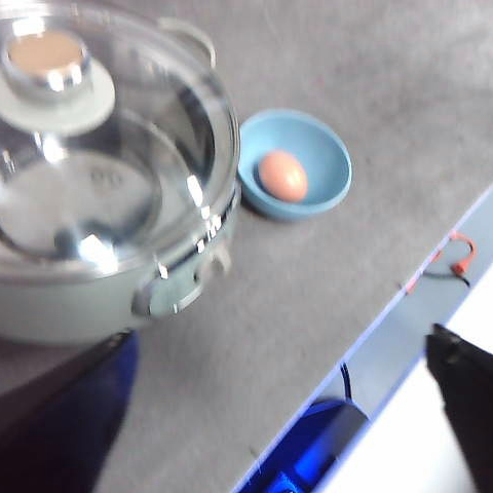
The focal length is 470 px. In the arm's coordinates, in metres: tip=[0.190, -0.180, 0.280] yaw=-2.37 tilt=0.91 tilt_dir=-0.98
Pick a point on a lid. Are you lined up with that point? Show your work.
Lid: pixel (68, 158)
Where the gripper would land, going straight down: (203, 457)
Gap right in the image ≈ -0.131 m
Gap up in the image ≈ 0.210 m
Image right, in the arm's axes = (cos(yaw), sin(yaw)) = (cos(-2.37), sin(-2.37)) = (-0.717, -0.697)
Image up, in the arm's axes = (-sin(yaw), cos(yaw)) = (0.697, -0.717)
Move = gap right * image right + gap up * image up = -0.131 * (-0.717, -0.697) + 0.210 * (0.697, -0.717) = (0.240, -0.059) m
Target = tip + move = (0.190, -0.180) + (0.240, -0.059) = (0.430, -0.239) m
Distance to move = sqrt(0.240^2 + (-0.059)^2) = 0.247 m
Lined up (within 0.02 m)? 0.247 >= 0.02, so no
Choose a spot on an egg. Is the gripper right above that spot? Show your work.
Egg: pixel (282, 177)
Where the gripper would land, going straight down: (203, 457)
Gap right in the image ≈ 0.053 m
Gap up in the image ≈ 0.247 m
Image right, in the arm's axes = (cos(yaw), sin(yaw)) = (cos(-2.37), sin(-2.37)) = (-0.717, -0.697)
Image up, in the arm's axes = (-sin(yaw), cos(yaw)) = (0.697, -0.717)
Move = gap right * image right + gap up * image up = 0.053 * (-0.717, -0.697) + 0.247 * (0.697, -0.717) = (0.134, -0.214) m
Target = tip + move = (0.190, -0.180) + (0.134, -0.214) = (0.324, -0.394) m
Distance to move = sqrt(0.134^2 + (-0.214)^2) = 0.252 m
Lined up (within 0.02 m)? 0.252 >= 0.02, so no
